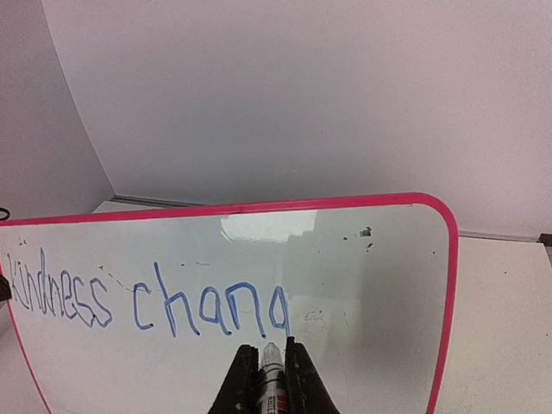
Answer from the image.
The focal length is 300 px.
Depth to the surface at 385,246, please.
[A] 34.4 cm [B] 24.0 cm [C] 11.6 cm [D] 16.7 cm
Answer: [D]
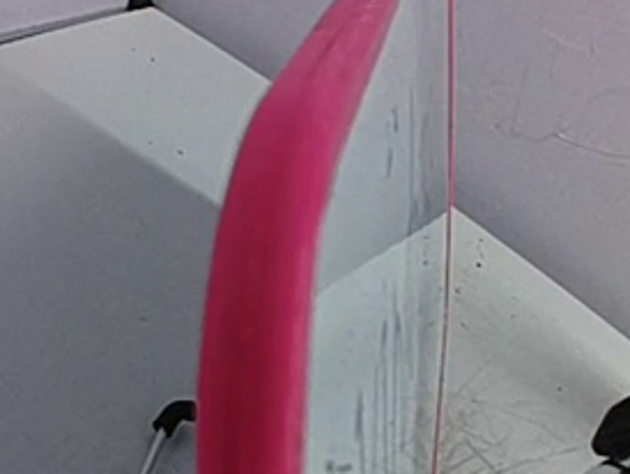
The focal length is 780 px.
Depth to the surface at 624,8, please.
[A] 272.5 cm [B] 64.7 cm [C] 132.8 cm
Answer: [B]
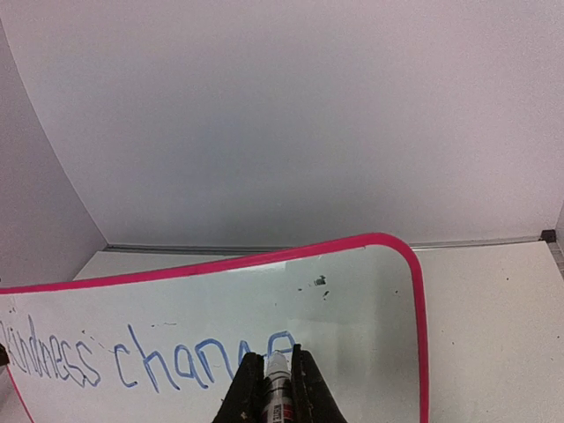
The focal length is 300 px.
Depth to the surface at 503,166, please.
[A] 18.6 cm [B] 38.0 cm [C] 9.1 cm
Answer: [B]
